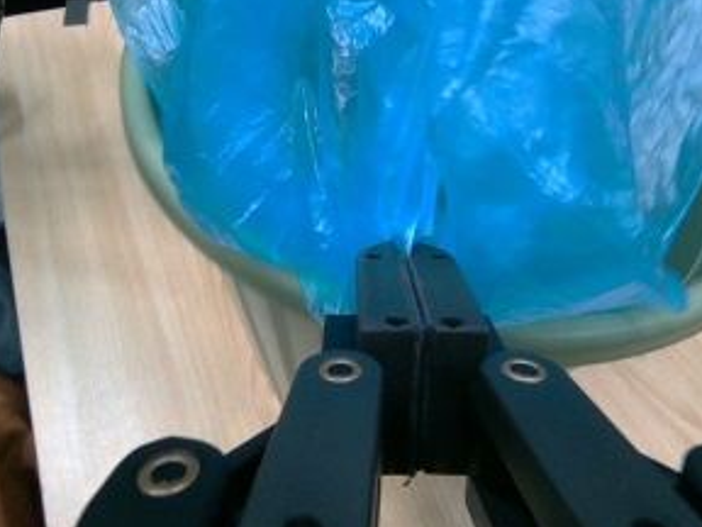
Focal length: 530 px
the spot at pixel x=486, y=413 to the spot at pixel x=220, y=35 straight line (inches) = 4
the spot at pixel x=542, y=37 z-depth (inches) = 4
the spot at pixel x=693, y=3 depth value (inches) = 4
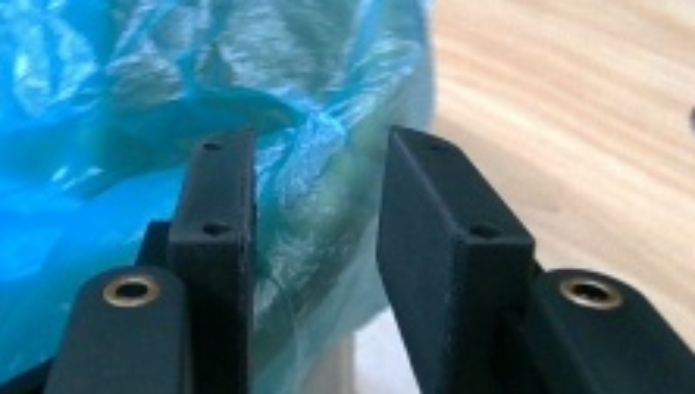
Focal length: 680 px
the spot at pixel x=621, y=248 to the spot at pixel x=483, y=207 straight line (inches) = 11
the spot at pixel x=483, y=207 z-depth (inches) = 3
the spot at pixel x=233, y=336 depth value (inches) = 3
